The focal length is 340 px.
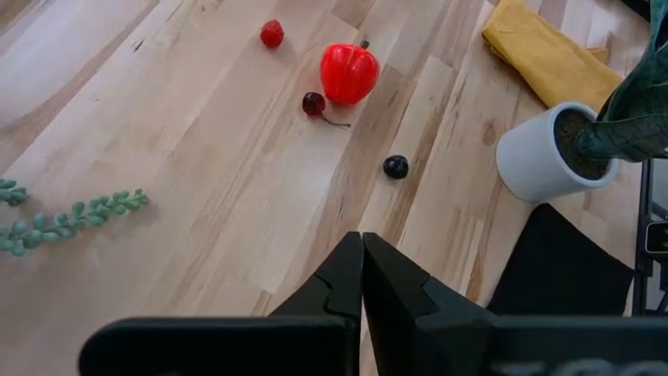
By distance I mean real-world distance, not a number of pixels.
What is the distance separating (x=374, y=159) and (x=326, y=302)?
0.29 m

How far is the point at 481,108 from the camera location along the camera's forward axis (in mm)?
416

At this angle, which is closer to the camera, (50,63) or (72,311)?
(72,311)

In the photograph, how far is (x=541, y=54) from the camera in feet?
1.47

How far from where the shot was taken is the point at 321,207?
0.32 metres

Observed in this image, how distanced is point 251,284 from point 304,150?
132mm

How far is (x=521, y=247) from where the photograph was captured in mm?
374

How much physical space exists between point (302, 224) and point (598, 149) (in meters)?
0.29

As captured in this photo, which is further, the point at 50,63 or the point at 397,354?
the point at 50,63

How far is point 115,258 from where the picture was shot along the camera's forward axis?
0.26 metres

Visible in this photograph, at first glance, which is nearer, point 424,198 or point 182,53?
point 182,53

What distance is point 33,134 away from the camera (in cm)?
26.0

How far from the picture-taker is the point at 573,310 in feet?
1.20

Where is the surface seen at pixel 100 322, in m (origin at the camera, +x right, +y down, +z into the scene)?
(-0.171, 0.095, 0.243)

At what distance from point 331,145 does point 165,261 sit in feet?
0.59

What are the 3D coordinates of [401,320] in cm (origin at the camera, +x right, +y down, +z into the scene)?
(1.3, 2.5, 6.5)

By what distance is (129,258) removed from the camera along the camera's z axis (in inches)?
10.19

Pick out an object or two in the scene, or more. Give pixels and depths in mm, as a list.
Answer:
- red pepper [350, 71]: 312 mm
- dark berry [397, 166]: 334 mm
- raspberry [270, 33]: 329 mm
- dark cherry [312, 102]: 324 mm
